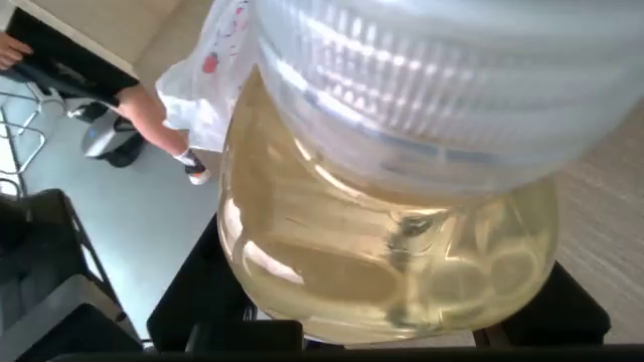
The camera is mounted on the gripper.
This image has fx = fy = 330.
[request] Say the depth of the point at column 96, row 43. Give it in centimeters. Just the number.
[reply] 65.1
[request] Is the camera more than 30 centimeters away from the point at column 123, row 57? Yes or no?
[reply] yes
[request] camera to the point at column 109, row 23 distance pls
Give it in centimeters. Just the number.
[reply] 64.8
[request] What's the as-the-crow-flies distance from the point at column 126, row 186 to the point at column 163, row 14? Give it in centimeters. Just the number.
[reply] 142.1
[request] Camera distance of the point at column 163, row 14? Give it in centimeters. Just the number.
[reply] 64.1
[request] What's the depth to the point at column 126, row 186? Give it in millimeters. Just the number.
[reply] 1785
